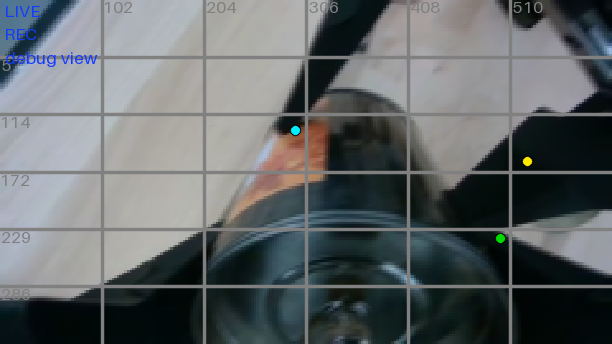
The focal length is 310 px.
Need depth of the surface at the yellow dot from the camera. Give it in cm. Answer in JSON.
{"result_cm": 12.0}
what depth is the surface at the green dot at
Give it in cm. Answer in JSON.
{"result_cm": 8.6}
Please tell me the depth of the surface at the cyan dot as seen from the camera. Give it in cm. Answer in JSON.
{"result_cm": 10.4}
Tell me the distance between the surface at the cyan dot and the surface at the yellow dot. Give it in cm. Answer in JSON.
{"result_cm": 9.2}
